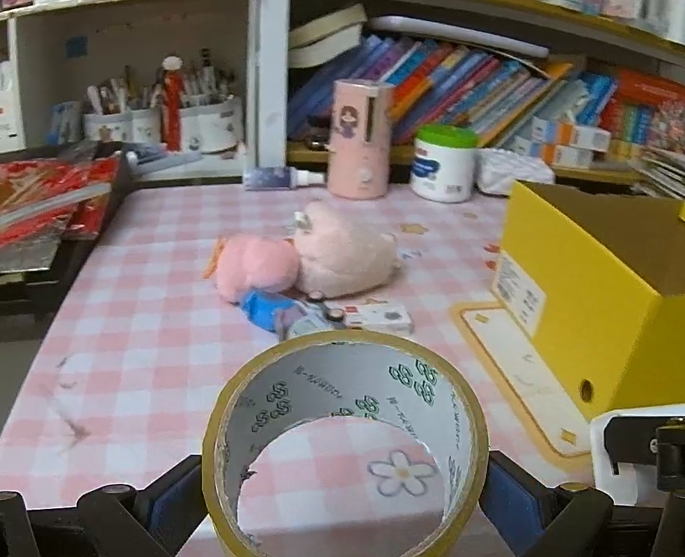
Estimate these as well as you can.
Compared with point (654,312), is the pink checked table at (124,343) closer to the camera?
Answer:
No.
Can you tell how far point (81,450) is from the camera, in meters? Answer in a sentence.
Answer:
The camera sees point (81,450) at a depth of 0.293 m.
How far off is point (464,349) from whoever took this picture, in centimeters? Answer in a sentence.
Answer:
The z-distance from the camera to point (464,349) is 42.1 cm.
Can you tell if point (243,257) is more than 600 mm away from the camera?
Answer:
No.
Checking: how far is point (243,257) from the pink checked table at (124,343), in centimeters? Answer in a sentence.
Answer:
Taking depth into account, point (243,257) and the pink checked table at (124,343) are 12.5 cm apart.
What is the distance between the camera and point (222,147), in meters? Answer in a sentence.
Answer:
Point (222,147) sits 0.901 m from the camera.
